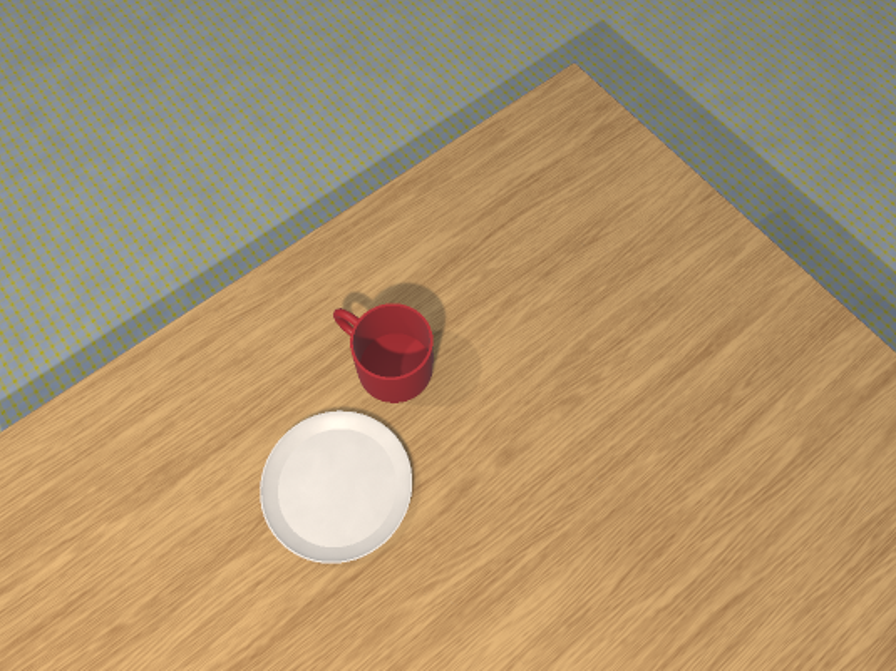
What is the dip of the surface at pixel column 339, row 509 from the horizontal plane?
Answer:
0 degrees
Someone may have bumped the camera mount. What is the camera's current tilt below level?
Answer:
67 degrees
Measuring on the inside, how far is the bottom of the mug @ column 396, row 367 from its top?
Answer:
2.8 inches
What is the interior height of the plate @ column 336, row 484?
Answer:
0.4 inches
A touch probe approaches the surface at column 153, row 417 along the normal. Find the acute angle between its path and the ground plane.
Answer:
90 degrees
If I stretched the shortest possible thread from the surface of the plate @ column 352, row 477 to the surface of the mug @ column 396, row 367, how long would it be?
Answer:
0.9 inches
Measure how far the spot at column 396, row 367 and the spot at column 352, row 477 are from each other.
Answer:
5.0 inches
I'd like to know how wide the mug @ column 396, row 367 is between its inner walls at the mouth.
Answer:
3.1 inches
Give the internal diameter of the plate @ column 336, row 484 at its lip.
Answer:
5.9 inches
